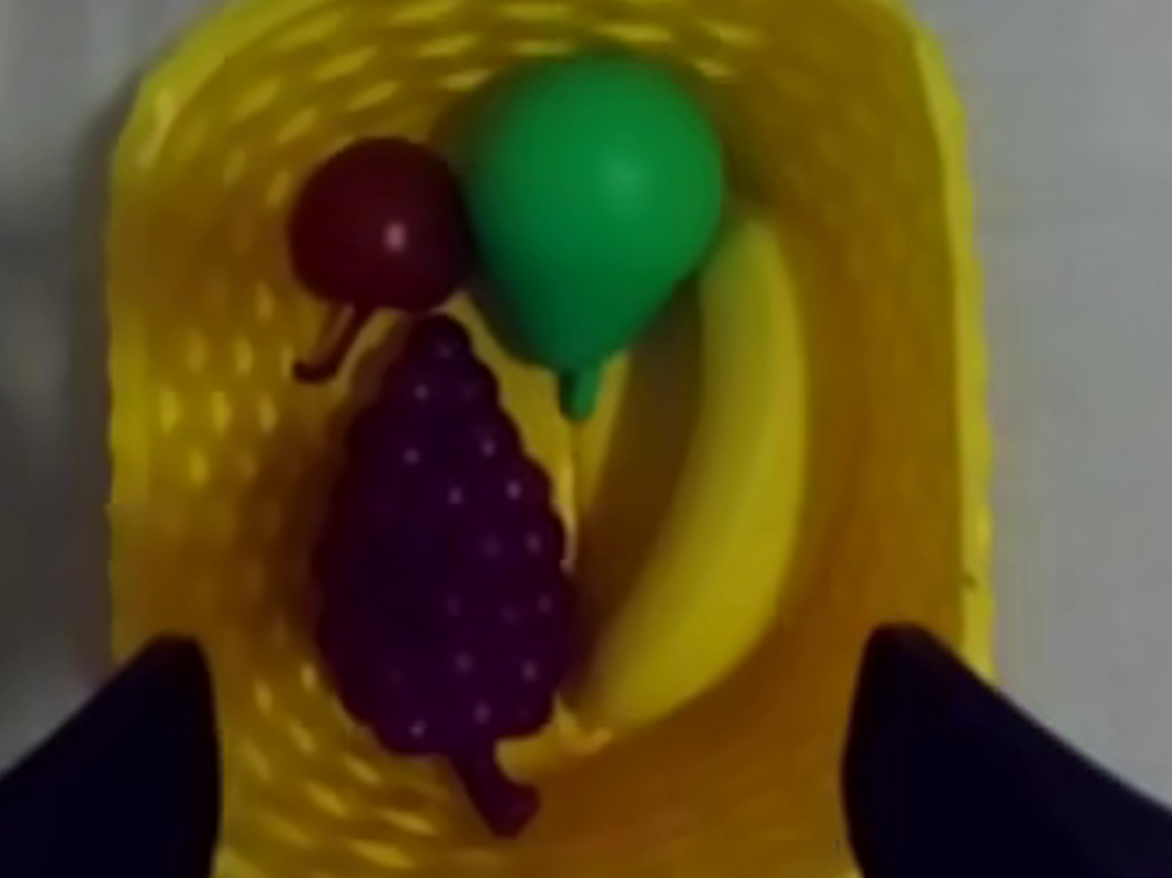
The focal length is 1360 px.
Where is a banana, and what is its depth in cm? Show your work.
Location: (687, 624)
Endpoints: (653, 718), (790, 277)
Size in the image = sqrt((790 - 653)^2 + (718 - 277)^2) = 462 px
True size ≈ 11.6 cm
Depth = focal length * true size / size in the image = 1360 * 11.6 / 462 = 34.1 cm
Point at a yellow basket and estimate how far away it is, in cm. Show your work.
Location: (687, 830)
Endpoints: (113, 411), (981, 411)
Size in the image = 981 - 113 = 868 px
True size ≈ 19.1 cm
Depth = focal length * true size / size in the image = 1360 * 19.1 / 868 = 29.9 cm
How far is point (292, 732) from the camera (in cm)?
31.5
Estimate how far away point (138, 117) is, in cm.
30.0
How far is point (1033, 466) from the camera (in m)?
0.375
